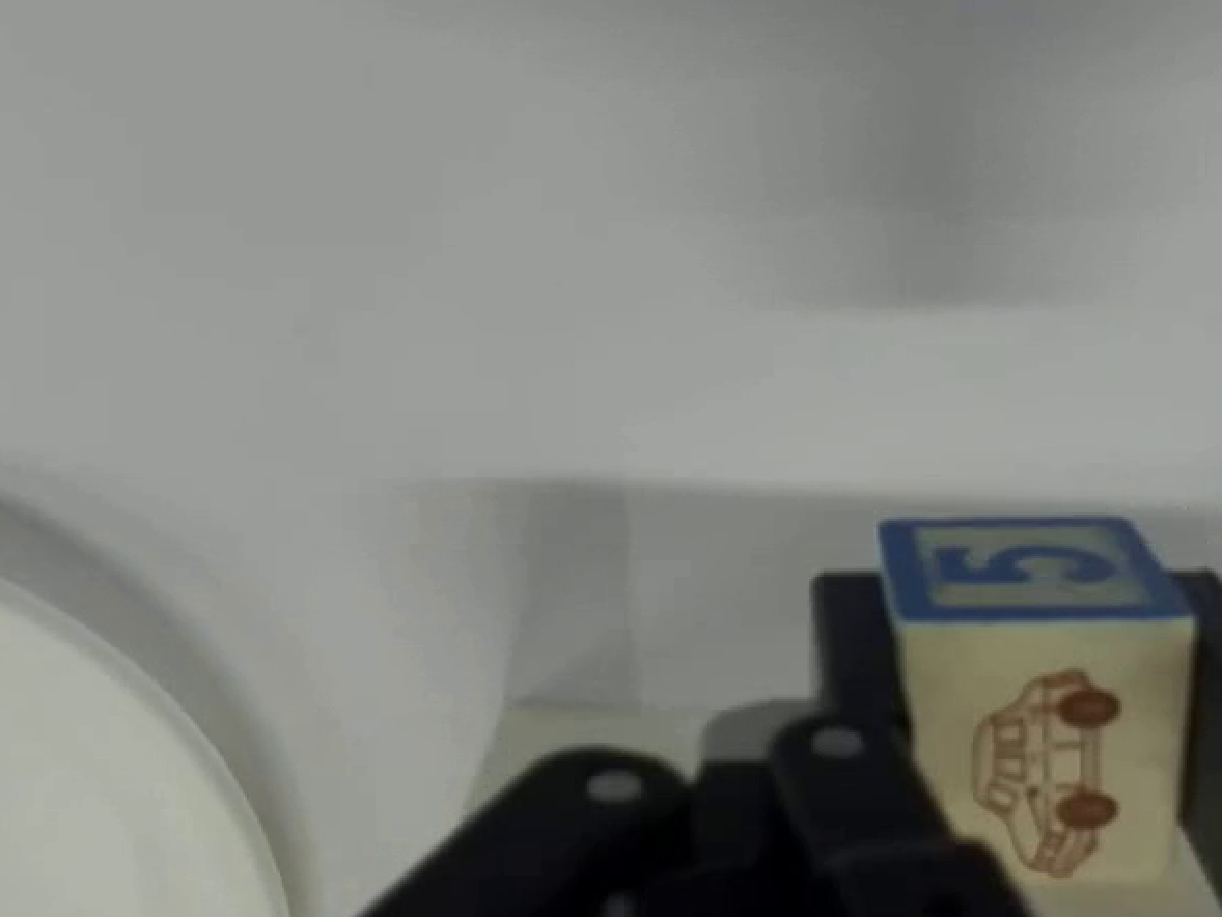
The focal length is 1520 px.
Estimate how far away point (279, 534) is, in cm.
24.8
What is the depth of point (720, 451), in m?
0.24
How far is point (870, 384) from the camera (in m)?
0.24
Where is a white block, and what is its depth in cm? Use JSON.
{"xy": [1052, 758], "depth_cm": 15.6}
